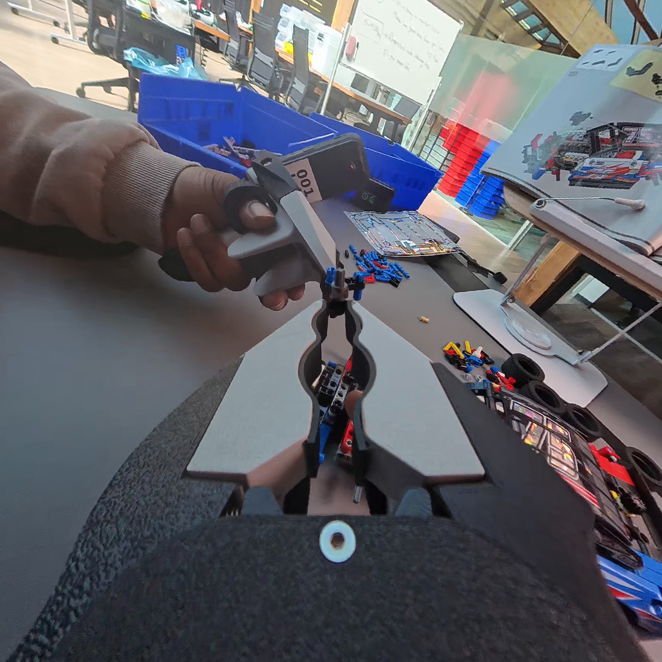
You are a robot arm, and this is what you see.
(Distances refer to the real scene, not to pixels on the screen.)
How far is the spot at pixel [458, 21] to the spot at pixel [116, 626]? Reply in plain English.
roughly 3.64 meters
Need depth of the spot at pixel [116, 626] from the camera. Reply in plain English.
The spot at pixel [116, 626] sits about 0.04 meters away.
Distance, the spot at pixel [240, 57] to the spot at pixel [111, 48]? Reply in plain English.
Close to 2.82 meters.
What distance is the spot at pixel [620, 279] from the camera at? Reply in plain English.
1.33 meters, roughly.
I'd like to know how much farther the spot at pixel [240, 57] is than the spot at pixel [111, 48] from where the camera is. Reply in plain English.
Just about 2.10 meters.
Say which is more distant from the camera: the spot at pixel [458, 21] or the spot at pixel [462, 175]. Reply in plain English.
It's the spot at pixel [462, 175].
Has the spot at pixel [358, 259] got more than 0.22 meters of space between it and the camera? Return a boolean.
True
